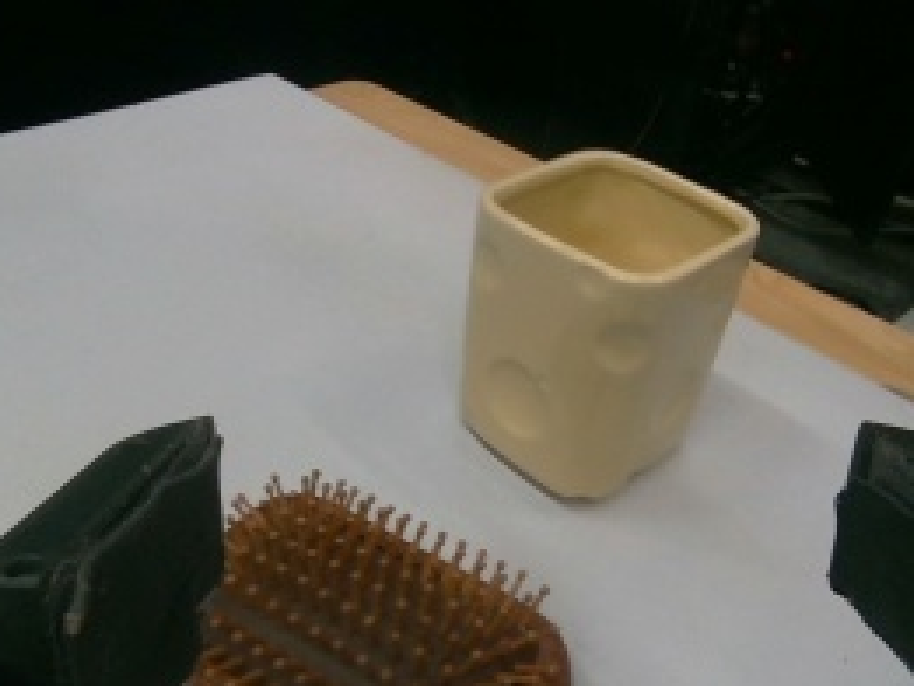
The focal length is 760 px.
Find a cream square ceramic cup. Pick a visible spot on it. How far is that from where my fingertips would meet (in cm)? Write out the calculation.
Where the fingertips would meet: at (509, 477), depth: about 11.2 cm
Cream square ceramic cup: at (569, 253), depth: about 24.3 cm
Ahead = object depth - fingertip depth = 24.3 - 11.2 = 13.1 cm
Right of the fingertips: about 3.0 cm
Down from the fingertips: about -6.2 cm
Straight-line distance = sqrt(ahead^2 + right^2 + down^2) = sqrt(13.1^2 + 3.0^2 + (-6.2)^2) = 14.8 cm
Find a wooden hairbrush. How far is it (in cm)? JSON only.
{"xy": [386, 659], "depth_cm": 22.5}
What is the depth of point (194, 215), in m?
0.46
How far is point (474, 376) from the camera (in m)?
0.31
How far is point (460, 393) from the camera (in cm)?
35.7
